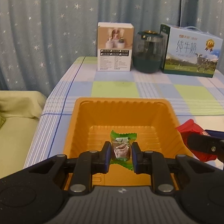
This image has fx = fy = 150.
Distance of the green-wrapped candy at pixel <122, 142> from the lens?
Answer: Roughly 0.146 meters
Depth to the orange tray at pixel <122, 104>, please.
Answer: Roughly 0.335 meters
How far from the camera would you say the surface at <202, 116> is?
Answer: Roughly 0.392 meters
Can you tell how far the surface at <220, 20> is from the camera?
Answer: Roughly 0.567 meters
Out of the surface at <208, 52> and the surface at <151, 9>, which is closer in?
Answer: The surface at <208, 52>
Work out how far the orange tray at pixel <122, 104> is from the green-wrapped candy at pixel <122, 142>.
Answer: Roughly 0.195 meters
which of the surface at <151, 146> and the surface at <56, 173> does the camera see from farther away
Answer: The surface at <151, 146>
